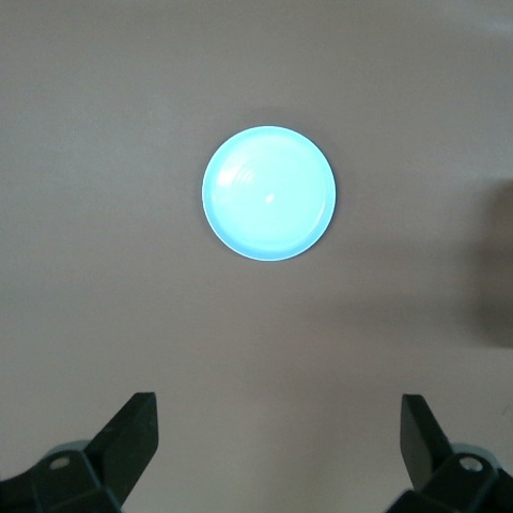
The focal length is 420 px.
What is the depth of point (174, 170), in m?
0.59
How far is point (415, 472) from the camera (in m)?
0.13
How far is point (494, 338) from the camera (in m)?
0.64
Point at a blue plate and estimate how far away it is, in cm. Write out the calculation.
Position in the image: (269, 192)
Endpoints: (203, 177), (334, 209)
Apparent size = √((334 - 203)² + (209 - 177)²) = 135 px
True size ≈ 19.0 cm
Distance from the camera = focal length · true size / apparent size = 420 · 19.0 / 135 = 59.1 cm
